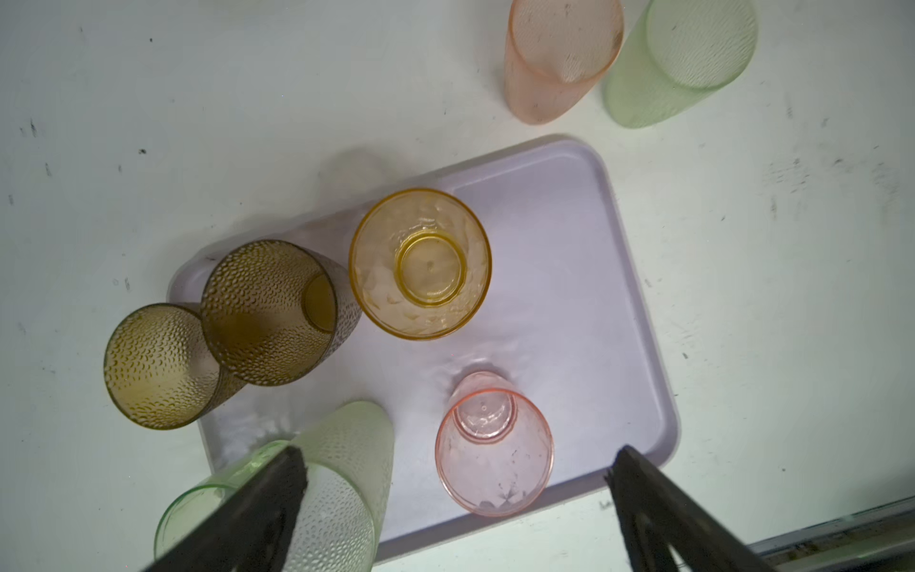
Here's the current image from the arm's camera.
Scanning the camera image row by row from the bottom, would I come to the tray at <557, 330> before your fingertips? No.
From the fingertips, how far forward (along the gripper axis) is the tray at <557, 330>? That'd be 6.6 inches.
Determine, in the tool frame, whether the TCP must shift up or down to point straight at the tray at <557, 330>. It's down.
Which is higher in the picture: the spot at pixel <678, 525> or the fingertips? In the picture, the fingertips appear higher than the spot at pixel <678, 525>.
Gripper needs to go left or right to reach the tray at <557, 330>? Right, no doubt.
